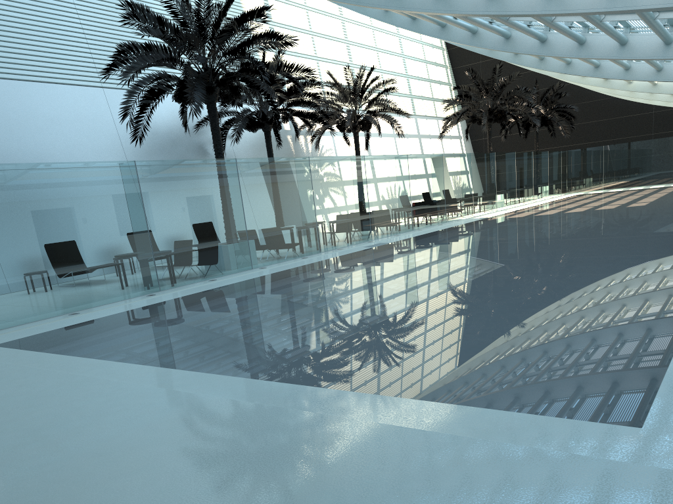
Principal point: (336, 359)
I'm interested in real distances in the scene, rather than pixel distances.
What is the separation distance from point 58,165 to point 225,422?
817 centimetres

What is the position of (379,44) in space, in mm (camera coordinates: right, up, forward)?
(2456, 17951, 32690)

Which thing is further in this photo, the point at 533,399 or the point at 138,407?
the point at 138,407

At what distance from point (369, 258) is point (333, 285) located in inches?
151

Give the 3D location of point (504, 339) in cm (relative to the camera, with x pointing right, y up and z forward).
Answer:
(170, 19, 578)

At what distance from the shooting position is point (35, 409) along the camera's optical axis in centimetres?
511

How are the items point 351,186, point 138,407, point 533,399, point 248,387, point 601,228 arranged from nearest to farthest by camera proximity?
point 533,399
point 138,407
point 248,387
point 601,228
point 351,186

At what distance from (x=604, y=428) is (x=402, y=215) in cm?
1746

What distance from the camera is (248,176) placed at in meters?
13.9

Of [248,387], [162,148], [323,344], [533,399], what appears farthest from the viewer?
[162,148]

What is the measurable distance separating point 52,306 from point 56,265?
2.40ft

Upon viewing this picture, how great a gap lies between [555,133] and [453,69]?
8.70 metres

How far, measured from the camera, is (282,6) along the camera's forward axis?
26262 mm

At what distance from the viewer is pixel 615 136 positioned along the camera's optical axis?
35.7m

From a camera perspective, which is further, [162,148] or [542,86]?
[542,86]

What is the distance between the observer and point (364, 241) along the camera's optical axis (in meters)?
18.3

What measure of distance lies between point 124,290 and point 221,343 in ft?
17.6

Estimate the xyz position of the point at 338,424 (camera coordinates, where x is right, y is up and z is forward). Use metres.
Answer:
(0.02, -0.46, 4.00)

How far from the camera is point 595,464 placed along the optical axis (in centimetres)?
307

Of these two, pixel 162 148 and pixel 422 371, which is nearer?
pixel 422 371

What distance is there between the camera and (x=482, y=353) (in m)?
5.41

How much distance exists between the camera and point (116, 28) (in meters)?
19.1

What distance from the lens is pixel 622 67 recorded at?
18.8 metres
